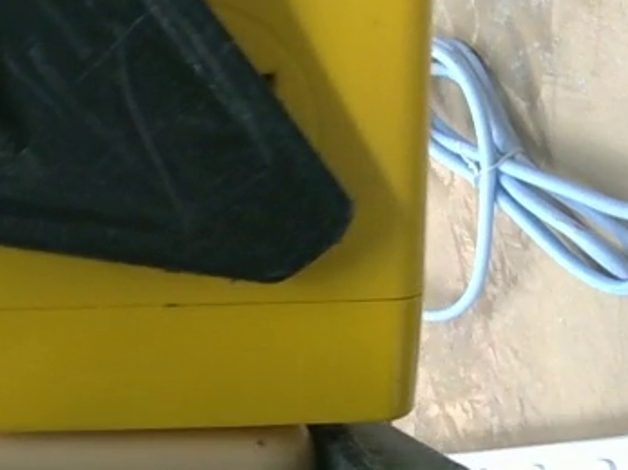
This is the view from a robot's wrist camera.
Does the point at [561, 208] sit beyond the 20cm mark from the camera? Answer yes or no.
Yes
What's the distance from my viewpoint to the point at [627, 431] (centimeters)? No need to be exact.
Approximately 42cm
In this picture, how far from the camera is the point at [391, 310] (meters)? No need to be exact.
Approximately 0.09m
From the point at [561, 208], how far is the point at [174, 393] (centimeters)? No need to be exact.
Approximately 34cm
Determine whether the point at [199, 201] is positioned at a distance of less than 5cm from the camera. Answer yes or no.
No
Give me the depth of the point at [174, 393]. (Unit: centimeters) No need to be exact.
Approximately 9cm
